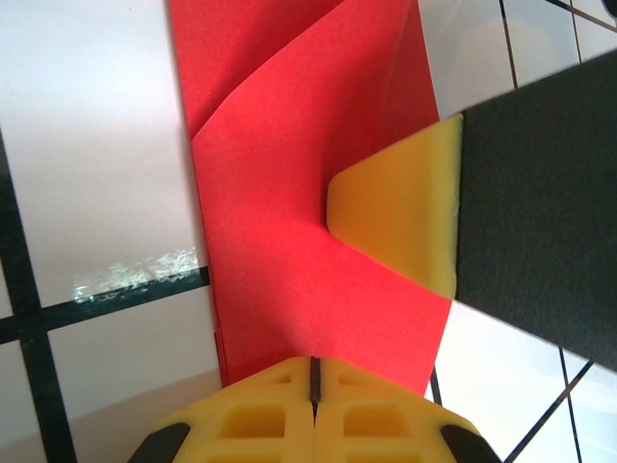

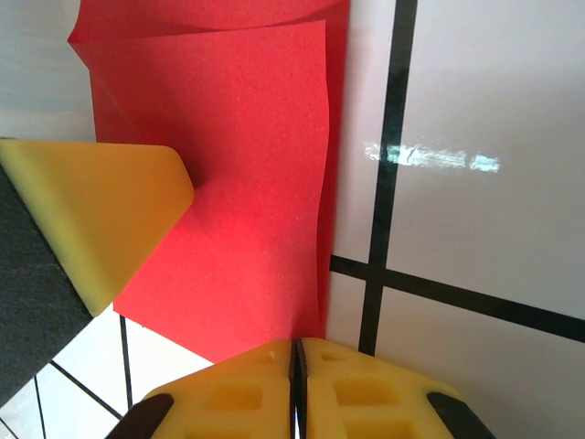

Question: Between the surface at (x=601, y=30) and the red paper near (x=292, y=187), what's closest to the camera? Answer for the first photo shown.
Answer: red paper near (x=292, y=187)

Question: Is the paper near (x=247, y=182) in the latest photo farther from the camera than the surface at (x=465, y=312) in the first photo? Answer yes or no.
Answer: No

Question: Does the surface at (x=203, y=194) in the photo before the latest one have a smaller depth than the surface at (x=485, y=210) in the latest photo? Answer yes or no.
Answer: No

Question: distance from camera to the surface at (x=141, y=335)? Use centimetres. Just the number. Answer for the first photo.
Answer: 7.7

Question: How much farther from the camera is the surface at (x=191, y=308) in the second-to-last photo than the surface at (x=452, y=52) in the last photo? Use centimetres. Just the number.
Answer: 2.2

